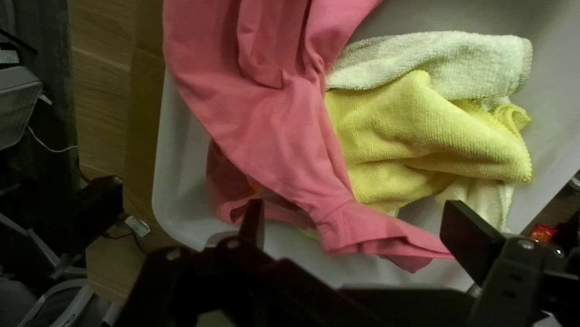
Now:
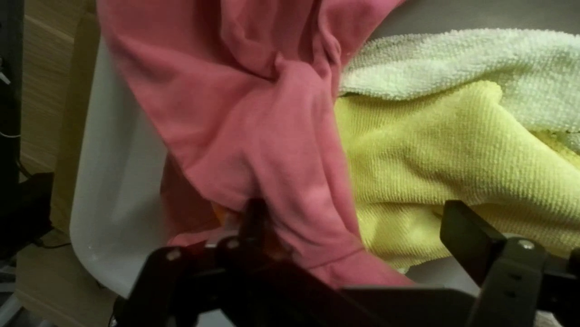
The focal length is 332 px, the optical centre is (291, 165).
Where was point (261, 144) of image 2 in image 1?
[273, 130]
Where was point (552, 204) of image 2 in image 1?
[465, 147]
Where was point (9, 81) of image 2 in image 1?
[51, 102]
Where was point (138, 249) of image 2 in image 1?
[197, 215]
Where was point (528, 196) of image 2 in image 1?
[450, 144]
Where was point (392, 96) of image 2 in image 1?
[361, 87]
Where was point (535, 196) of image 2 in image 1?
[454, 143]
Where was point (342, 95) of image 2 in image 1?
[327, 90]
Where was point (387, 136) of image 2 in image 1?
[360, 115]
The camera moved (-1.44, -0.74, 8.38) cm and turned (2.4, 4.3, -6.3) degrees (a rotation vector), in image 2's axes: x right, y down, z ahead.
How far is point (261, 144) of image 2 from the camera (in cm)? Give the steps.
In image 1: (273, 130)
Lens distortion: small
With the camera's turn undone = (273, 130) rotated by (-2.4, -4.3, 6.3) degrees = (251, 141)
Disparity in x = 251 - 261 = -10 px
Pixels from centre = 251 - 291 = -40 px
Depth = (focal length · move right - pixels from centre · move ahead) / disparity = (332 · (-1.44) - (-40) · 8.38) / (-10) = (-478.08 - (-335.2)) / (-10) = -142.88 / (-10) = 14.3 cm
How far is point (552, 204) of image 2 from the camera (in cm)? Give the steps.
In image 1: (465, 147)
Lens distortion: small
With the camera's turn undone = (465, 147) rotated by (-2.4, -4.3, 6.3) degrees = (435, 178)
Disparity in x = 435 - 552 = -117 px
Pixels from centre = 435 - 291 = 144 px
Depth = (focal length · move right - pixels from centre · move ahead) / disparity = (332 · (-1.44) - 144 · 8.38) / (-117) = (-478.08 - 1206.72) / (-117) = -1684.8 / (-117) = 14.4 cm
